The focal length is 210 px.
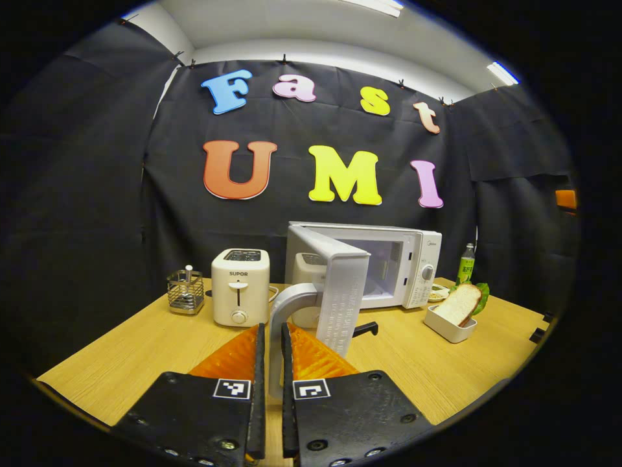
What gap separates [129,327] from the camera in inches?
9.89

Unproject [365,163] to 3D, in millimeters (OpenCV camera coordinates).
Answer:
(267, -371, 905)

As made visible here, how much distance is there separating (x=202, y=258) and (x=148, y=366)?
590 mm

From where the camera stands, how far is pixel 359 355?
0.304m

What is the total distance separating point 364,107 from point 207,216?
1007 mm

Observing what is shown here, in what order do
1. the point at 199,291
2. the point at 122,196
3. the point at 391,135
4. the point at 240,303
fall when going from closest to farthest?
the point at 240,303
the point at 199,291
the point at 122,196
the point at 391,135

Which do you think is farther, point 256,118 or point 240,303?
point 256,118

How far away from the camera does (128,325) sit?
25.4 centimetres

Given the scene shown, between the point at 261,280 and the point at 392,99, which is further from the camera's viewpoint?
the point at 392,99

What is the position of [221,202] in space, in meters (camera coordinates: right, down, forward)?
(-0.344, -0.141, 0.739)

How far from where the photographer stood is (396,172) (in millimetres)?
932

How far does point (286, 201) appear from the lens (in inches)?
32.22

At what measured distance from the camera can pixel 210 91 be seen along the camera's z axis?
69.1cm

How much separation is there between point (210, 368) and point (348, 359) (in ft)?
0.988

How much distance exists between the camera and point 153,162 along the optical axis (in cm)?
62.9

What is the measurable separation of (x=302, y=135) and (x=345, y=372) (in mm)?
949

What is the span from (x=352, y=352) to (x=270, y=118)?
991 mm

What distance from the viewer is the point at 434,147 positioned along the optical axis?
3.130 ft

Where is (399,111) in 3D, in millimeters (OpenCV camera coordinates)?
(553, -792, 935)

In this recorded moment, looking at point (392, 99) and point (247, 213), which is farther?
point (392, 99)

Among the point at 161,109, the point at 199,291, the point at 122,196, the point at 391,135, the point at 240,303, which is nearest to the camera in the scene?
the point at 240,303

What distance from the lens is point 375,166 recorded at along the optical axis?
914mm

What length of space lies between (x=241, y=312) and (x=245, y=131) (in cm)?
80.0
